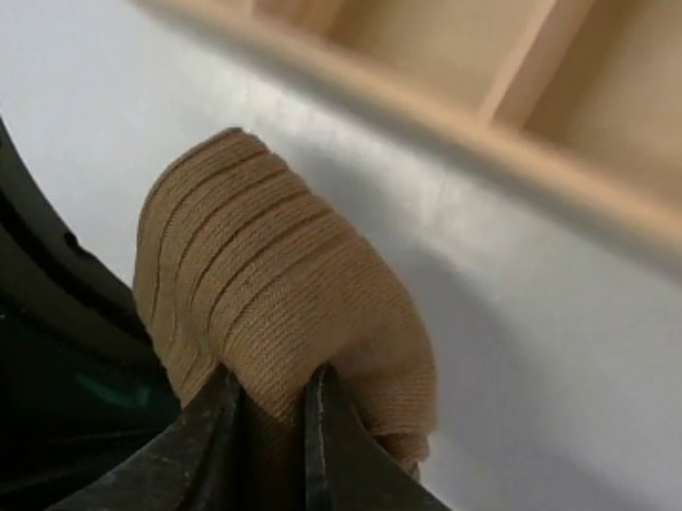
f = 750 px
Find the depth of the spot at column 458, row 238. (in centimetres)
24.2 cm.

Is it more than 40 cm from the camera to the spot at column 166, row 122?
No.

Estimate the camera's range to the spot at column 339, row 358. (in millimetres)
137 mm.

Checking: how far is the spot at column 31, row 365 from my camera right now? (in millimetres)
156 mm.

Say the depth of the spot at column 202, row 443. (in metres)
0.100 m.

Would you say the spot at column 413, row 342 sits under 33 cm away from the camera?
Yes.

